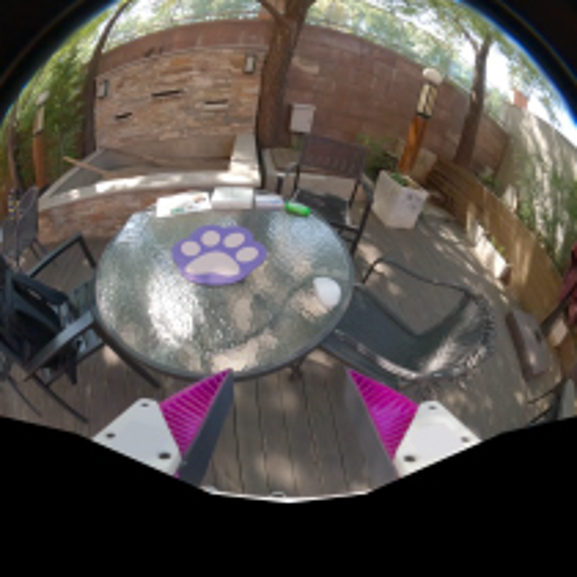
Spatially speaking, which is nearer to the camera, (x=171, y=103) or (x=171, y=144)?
(x=171, y=103)

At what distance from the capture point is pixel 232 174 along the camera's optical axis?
5.454 ft

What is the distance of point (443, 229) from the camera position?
285.7 cm

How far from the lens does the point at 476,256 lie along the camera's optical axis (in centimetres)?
255.9

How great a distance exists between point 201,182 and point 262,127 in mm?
1935

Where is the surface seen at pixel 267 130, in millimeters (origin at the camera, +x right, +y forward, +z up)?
(-286, 2795, 2178)

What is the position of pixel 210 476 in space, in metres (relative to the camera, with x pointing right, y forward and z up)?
(-0.333, 0.737, -0.805)

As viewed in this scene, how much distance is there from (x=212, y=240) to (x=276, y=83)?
2982 millimetres

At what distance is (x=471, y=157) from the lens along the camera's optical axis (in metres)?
2.670

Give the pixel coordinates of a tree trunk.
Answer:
(276, 75)

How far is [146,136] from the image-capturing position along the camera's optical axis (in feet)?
8.215

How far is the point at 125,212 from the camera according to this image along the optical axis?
1.572 metres

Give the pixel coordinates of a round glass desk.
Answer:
(146, 322)

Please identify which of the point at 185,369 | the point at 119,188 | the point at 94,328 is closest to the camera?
the point at 185,369

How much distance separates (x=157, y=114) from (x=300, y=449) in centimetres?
396.2

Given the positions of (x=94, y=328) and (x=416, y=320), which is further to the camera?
(x=416, y=320)

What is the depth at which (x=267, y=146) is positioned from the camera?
2.990 metres

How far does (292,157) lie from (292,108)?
944 mm

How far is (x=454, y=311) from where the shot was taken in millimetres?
800
